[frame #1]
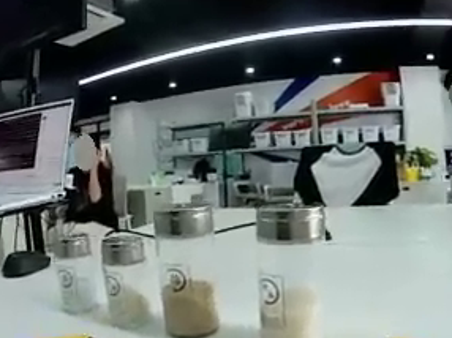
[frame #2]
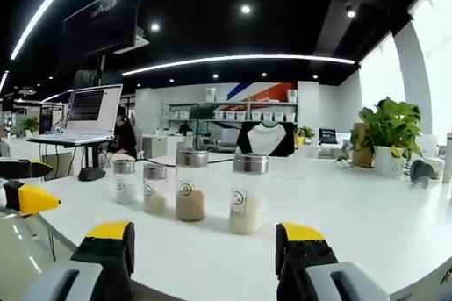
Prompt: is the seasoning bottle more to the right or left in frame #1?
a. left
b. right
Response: a

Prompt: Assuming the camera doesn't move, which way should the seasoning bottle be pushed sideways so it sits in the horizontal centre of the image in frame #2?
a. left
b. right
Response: b

